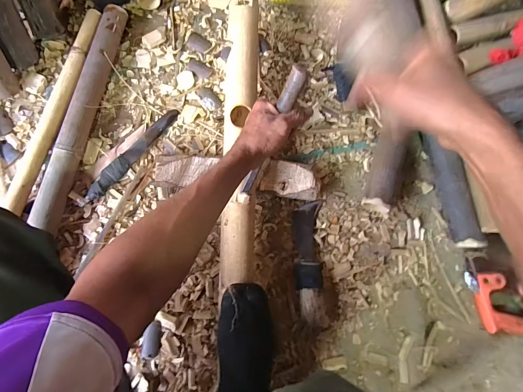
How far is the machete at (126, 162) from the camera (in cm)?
66.3
